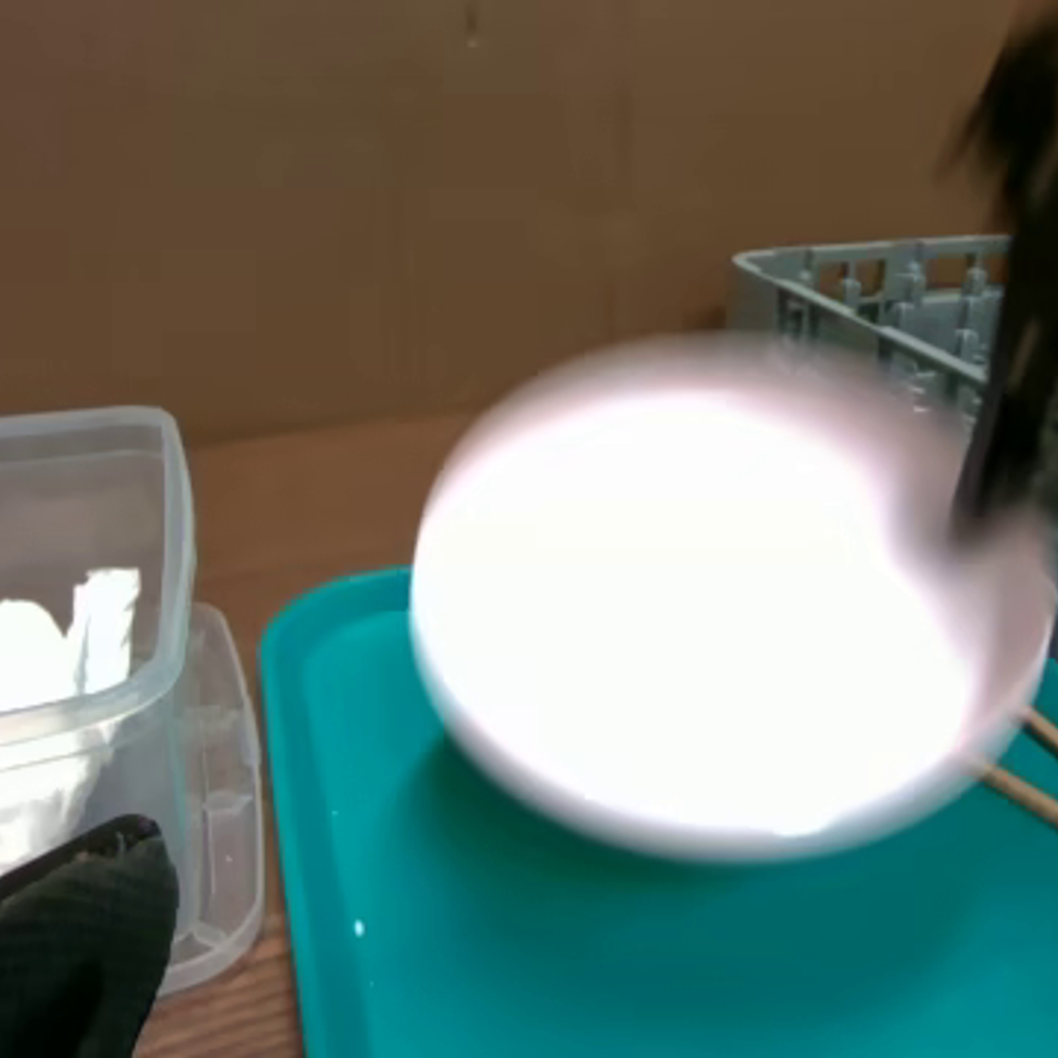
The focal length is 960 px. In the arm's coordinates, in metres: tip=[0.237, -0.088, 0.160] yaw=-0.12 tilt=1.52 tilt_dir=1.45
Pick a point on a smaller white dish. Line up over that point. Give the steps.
Smaller white dish: at (733, 671)
Spot straight below the gripper: below the picture
Offset right in the picture ≈ 0.032 m
Offset up in the picture ≈ 0.143 m
Picture right, in the arm's axes = (cos(yaw), sin(yaw)) = (cos(-0.12), sin(-0.12)) = (0.993, -0.120)
Picture up, in the arm's axes = (-sin(yaw), cos(yaw)) = (0.120, 0.993)
Move = offset right × picture right + offset up × picture up = 0.032 × (0.993, -0.120) + 0.143 × (0.120, 0.993) = (0.049, 0.138) m
Target = tip + move = (0.237, -0.088) + (0.049, 0.138) = (0.286, 0.050) m
Distance to move = √(0.049² + 0.138²) = 0.146 m
Lined up to begin with (within 0.02 m)? 0.146 ≥ 0.02, so no
